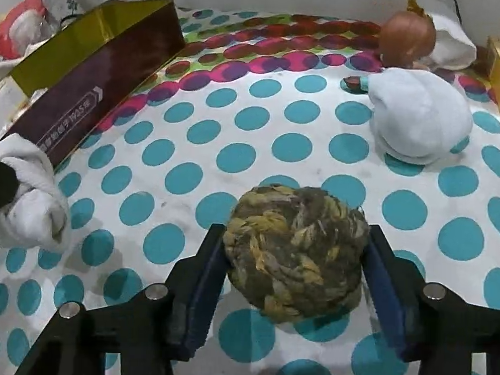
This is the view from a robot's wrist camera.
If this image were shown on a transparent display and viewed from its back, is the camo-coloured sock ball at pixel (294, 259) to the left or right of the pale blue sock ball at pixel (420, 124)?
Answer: Right
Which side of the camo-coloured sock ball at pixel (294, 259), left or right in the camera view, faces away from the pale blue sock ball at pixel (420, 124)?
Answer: Left
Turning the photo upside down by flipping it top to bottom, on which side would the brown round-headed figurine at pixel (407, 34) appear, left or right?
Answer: Right
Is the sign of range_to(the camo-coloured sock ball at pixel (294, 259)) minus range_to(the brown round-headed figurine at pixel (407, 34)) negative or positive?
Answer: Negative
